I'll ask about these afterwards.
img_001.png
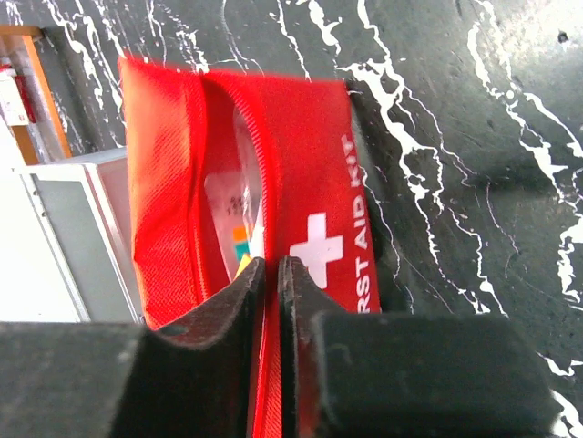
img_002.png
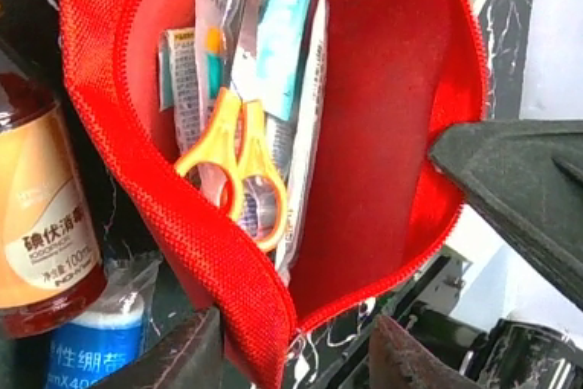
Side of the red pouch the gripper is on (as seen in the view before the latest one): right
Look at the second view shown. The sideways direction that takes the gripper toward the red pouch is right.
